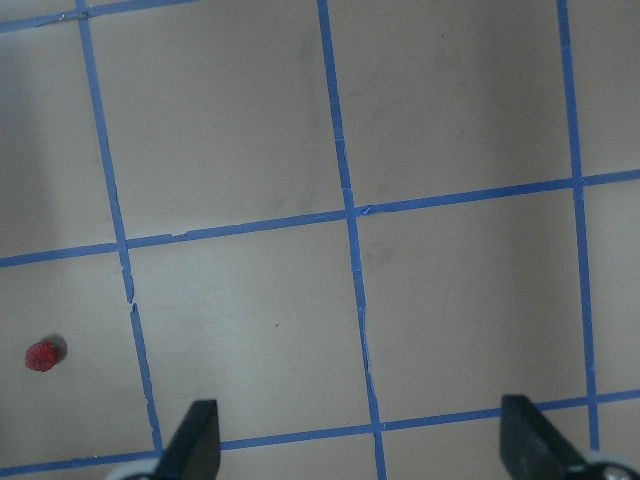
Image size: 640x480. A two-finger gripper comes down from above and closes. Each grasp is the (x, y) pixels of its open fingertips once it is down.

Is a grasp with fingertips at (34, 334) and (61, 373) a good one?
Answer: Yes

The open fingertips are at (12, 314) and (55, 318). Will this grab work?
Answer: No

